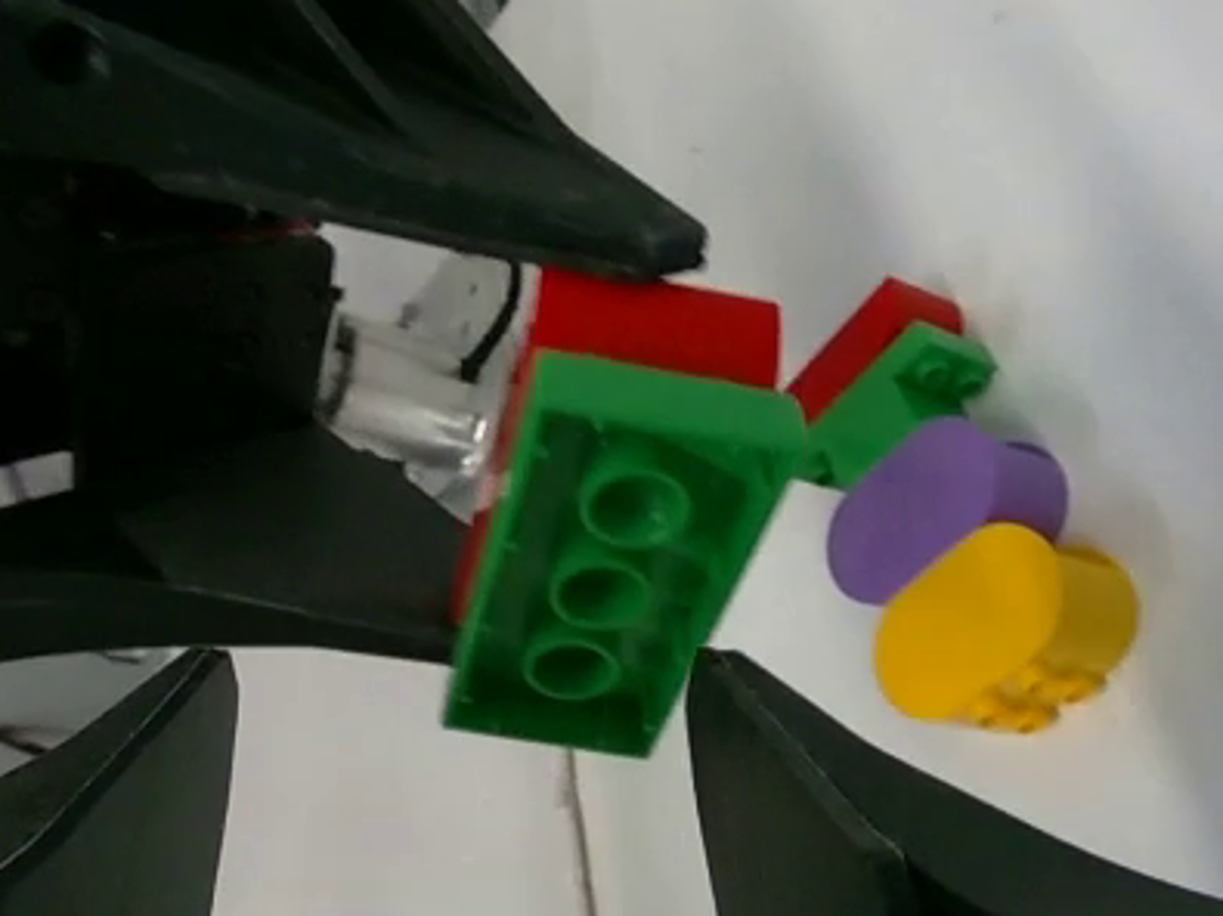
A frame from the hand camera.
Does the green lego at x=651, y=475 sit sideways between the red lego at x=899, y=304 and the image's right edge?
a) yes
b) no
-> b
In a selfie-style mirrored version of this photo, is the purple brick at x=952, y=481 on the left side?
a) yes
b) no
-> a
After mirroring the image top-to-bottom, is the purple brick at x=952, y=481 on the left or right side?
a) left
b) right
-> b
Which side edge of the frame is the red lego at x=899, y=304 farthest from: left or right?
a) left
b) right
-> a
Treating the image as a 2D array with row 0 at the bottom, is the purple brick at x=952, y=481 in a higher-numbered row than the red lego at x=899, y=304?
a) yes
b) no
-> b
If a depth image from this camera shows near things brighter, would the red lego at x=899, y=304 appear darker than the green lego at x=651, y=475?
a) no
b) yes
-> b
